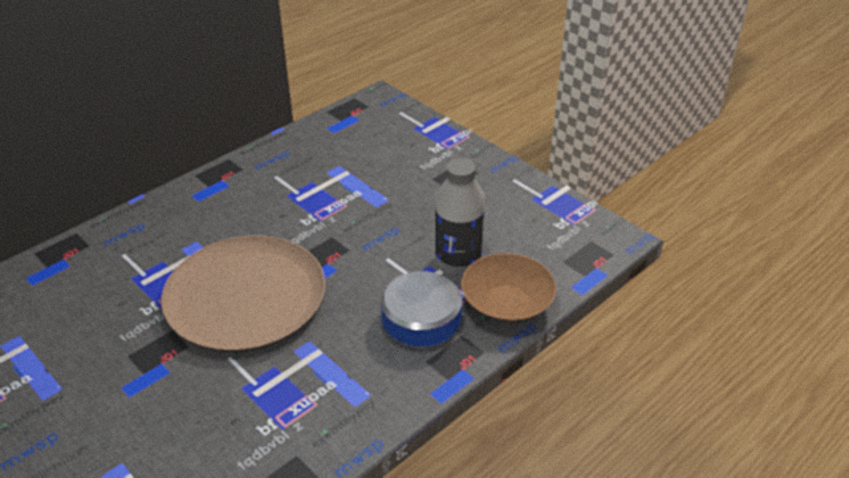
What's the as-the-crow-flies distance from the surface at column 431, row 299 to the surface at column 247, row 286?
21 centimeters
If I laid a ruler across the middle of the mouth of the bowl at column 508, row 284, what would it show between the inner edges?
10 centimeters
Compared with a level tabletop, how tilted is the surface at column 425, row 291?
0 deg
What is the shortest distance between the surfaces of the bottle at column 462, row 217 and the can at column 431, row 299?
3 centimeters
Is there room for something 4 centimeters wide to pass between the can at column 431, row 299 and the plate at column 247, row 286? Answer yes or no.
yes
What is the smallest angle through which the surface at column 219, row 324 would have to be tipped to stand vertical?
90 deg
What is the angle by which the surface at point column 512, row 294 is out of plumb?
89 deg
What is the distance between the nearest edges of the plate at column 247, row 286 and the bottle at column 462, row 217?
13 centimeters
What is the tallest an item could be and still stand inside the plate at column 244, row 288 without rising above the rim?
1 centimeter
